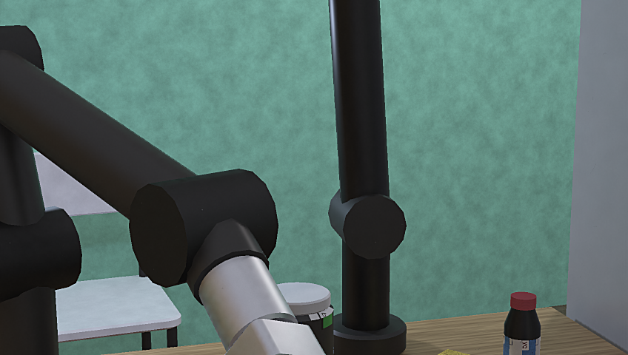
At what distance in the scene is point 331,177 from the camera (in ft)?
11.96

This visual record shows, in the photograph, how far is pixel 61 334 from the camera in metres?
2.52

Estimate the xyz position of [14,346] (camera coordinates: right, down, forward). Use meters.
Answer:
(-0.330, 0.187, 1.106)

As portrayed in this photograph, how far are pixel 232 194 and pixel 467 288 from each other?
313.2 centimetres

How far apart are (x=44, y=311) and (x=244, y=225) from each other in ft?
1.10

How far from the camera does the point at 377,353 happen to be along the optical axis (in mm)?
1282

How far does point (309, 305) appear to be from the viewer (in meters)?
1.11

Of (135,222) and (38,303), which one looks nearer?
(135,222)

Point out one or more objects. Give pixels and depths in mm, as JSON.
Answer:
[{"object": "bottle", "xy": [522, 326], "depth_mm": 1165}]

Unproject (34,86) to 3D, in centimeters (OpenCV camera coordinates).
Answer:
(-29.0, -9.4, 104.0)

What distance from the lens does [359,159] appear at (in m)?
1.25

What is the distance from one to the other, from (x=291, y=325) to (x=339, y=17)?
0.51 meters

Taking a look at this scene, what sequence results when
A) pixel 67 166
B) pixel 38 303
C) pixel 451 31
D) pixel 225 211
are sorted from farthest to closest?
1. pixel 451 31
2. pixel 38 303
3. pixel 67 166
4. pixel 225 211

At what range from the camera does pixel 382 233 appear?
1.26 m

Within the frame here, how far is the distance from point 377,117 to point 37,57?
413 millimetres

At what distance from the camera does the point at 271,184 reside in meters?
3.57

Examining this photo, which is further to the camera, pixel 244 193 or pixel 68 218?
pixel 68 218

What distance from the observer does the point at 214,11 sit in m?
3.38
